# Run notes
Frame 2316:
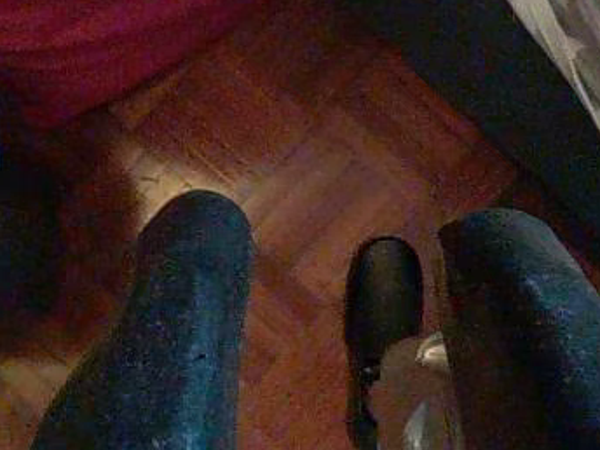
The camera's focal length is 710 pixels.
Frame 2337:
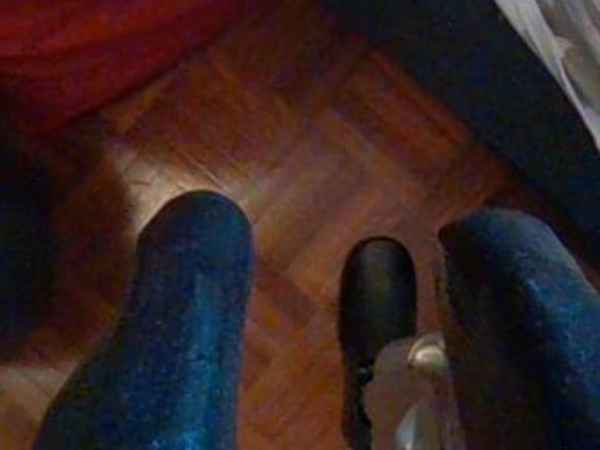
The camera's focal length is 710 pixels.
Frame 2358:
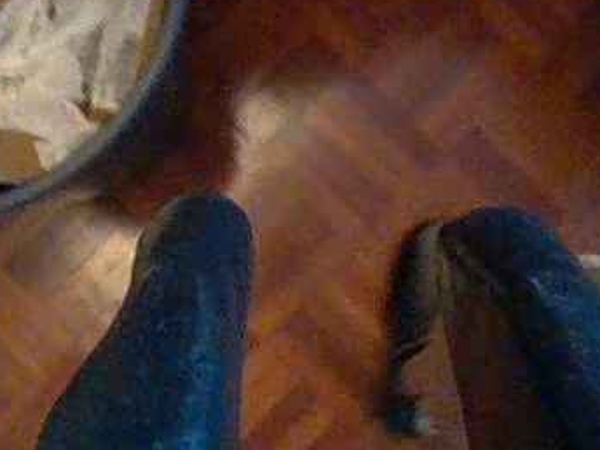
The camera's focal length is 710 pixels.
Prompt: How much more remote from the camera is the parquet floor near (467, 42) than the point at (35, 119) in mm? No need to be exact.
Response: 124

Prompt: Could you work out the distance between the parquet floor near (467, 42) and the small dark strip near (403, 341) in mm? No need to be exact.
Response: 294

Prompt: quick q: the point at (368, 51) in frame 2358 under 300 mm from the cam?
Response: no

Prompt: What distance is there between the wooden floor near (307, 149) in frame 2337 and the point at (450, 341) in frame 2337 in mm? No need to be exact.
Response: 580

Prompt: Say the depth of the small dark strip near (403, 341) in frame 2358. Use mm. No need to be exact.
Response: 673

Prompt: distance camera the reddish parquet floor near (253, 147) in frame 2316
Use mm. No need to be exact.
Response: 673

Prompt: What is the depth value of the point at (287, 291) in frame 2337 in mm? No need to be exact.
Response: 675

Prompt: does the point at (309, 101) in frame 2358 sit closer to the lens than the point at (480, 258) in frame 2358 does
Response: no

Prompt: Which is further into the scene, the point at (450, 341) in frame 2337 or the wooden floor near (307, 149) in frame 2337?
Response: wooden floor near (307, 149) in frame 2337

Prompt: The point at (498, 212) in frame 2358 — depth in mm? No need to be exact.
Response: 97

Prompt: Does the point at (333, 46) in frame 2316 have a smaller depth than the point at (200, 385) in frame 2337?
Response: no

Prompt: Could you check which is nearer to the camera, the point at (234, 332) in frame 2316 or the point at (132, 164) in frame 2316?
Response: point at (234, 332) in frame 2316

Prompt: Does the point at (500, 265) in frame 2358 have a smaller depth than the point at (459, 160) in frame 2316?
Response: yes

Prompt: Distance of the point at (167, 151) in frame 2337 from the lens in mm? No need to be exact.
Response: 672

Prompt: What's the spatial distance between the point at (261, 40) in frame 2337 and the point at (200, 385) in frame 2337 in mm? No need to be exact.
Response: 640

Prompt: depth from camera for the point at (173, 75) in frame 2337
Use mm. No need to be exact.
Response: 671

